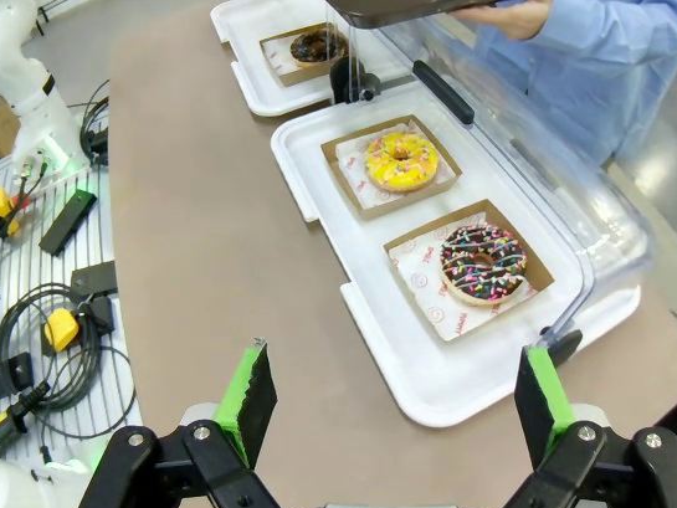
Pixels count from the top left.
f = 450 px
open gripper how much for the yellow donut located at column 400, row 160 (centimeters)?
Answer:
9
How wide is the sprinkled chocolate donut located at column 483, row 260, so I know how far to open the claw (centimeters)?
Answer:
9
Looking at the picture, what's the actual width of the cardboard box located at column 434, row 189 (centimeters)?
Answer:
14
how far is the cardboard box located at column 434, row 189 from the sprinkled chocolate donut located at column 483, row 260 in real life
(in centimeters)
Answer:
12
